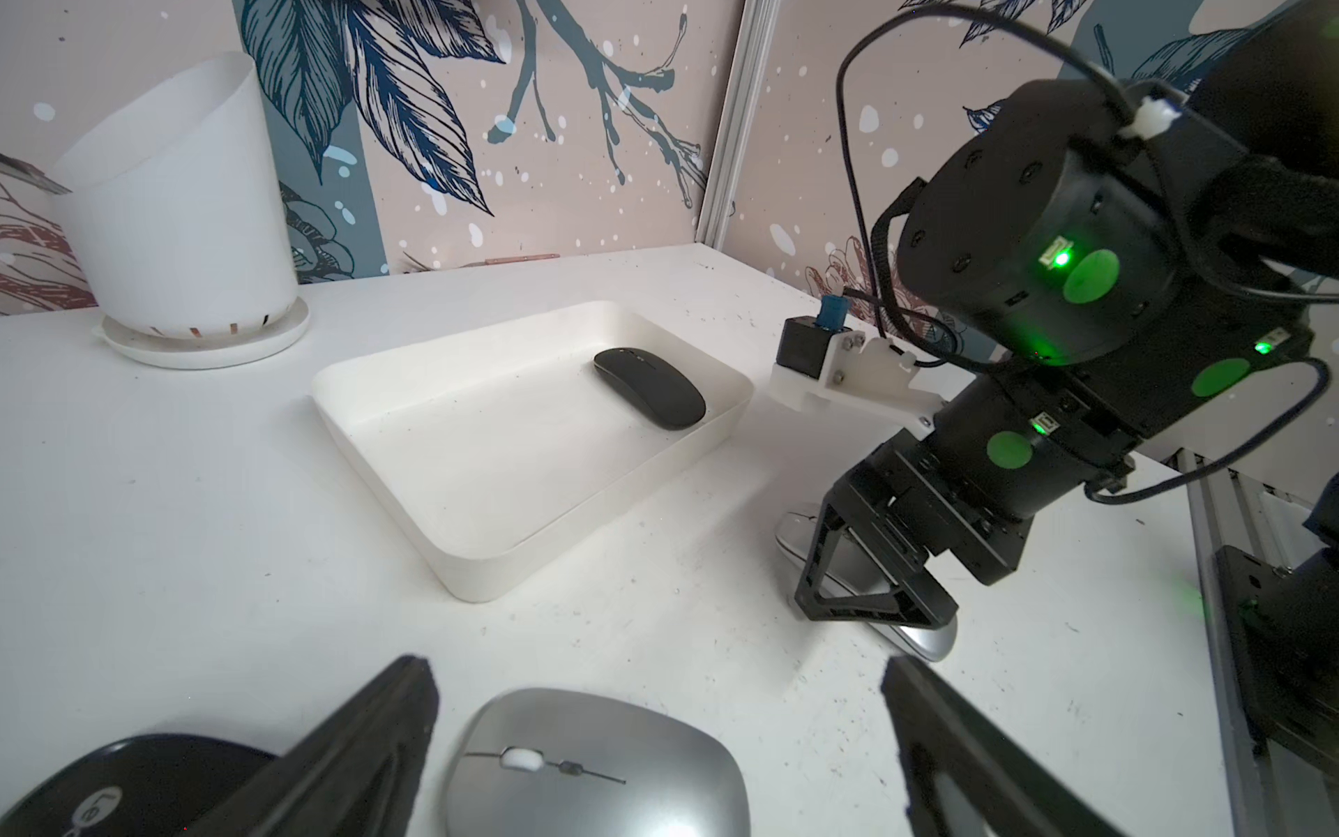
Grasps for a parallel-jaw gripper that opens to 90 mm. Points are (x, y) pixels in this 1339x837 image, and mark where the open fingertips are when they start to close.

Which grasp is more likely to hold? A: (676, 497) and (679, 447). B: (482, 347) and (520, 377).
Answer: B

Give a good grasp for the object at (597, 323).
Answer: [[648, 452], [709, 490]]

